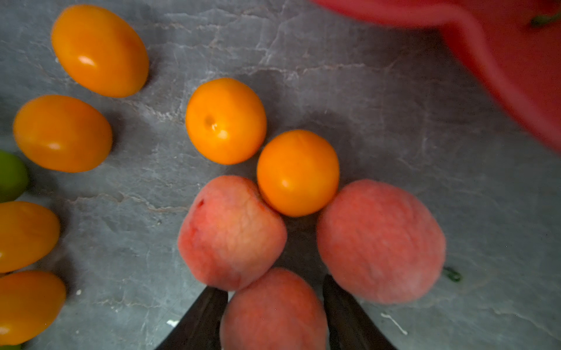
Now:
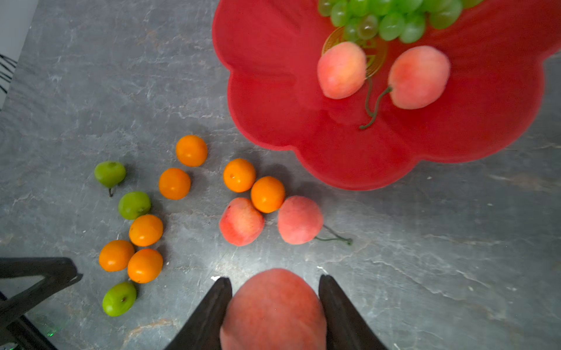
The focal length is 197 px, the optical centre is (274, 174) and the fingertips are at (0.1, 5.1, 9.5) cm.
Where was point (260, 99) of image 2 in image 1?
out of view
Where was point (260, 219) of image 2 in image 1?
[279, 230]
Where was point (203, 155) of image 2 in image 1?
[135, 70]
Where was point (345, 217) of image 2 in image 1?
[452, 223]
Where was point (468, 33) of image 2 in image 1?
out of view
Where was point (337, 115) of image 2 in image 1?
out of view
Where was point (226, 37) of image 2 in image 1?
out of view
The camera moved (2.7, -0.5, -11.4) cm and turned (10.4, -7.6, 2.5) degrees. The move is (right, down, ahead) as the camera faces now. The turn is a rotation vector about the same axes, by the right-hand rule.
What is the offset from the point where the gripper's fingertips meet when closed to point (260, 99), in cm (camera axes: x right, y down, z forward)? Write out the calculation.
In image 1: out of view, so can't triangulate
Depth by eye ≈ 18.6 cm
Right of the camera ≈ -1.3 cm
Down from the camera ≈ -6.6 cm
From the fingertips = (right, down, depth) - fingertips = (-1.3, -6.6, 18.6) - (0.1, 5.1, 9.5) = (-1.4, -11.7, 9.1) cm
Is that point where the fingertips would close? no
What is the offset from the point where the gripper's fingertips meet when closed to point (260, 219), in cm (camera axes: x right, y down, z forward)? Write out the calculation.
In image 1: (279, 230)
Lens distortion: small
With the camera's turn undone = (279, 230) rotated by (-10.4, 7.6, -2.5) degrees = (310, 271)
Disparity in y = 271 - 219 = 52 px
Pixels from centre = 271 - 174 = 97 px
Depth = (focal length × move down - pixels from centre × move ahead) / disparity = (197 × (-0.5) - 97 × (-11.4)) / 52 = (-98.5 - (-1105.8)) / 52 = 1007.3 / 52 = 19.4 cm
Right of the camera ≈ -1.3 cm
Down from the camera ≈ 4.2 cm
From the fingertips = (right, down, depth) - fingertips = (-1.3, 4.2, 19.4) - (0.1, 5.1, 9.5) = (-1.4, -0.9, 9.9) cm
Is that point where the fingertips would close? no
